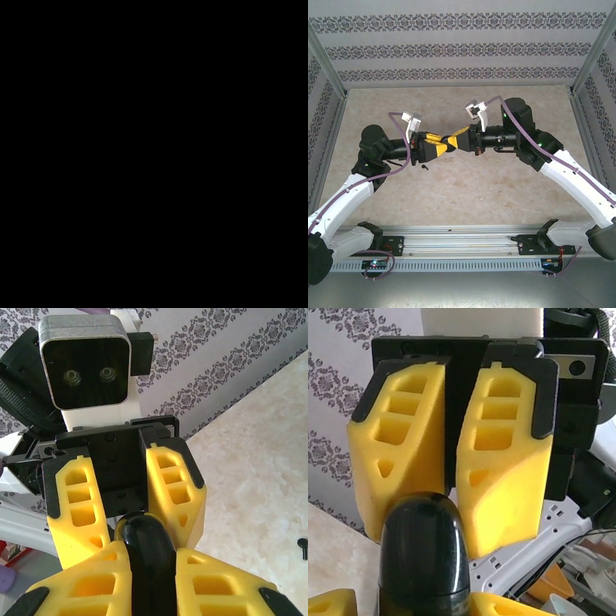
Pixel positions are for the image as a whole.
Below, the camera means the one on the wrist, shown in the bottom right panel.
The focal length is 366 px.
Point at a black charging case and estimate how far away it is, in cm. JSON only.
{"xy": [423, 547], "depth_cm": 8.0}
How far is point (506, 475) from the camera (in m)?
0.095
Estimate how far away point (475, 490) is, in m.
0.093
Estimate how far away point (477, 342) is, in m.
0.144
